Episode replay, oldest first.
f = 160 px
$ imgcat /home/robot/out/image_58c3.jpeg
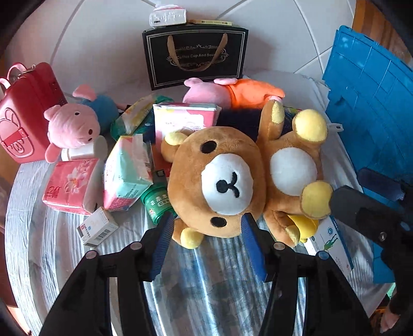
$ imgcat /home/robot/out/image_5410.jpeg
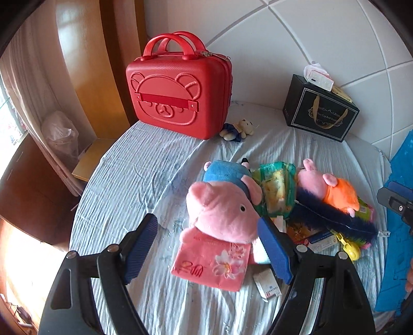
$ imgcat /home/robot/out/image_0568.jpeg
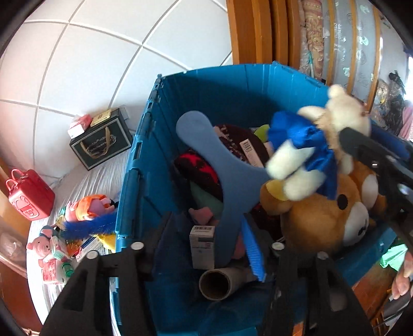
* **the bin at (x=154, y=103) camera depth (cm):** 23.3
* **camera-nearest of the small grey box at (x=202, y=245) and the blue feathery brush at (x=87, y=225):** small grey box
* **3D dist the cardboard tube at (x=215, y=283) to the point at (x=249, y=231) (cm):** 14.9
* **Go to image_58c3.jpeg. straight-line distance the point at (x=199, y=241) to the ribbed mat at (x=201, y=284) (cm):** 6.2
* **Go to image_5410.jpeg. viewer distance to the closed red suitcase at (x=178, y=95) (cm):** 33.6
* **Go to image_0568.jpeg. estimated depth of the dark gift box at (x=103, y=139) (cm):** 57.3
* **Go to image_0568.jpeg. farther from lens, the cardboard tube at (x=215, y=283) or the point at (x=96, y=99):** point at (x=96, y=99)
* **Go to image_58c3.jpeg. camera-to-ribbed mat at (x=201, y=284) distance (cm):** 16.7
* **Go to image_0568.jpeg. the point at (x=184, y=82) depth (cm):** 43.3
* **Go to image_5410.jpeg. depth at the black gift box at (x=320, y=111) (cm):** 40.5
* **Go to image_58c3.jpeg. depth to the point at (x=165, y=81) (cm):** 37.0
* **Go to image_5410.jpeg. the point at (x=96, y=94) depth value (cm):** 50.6
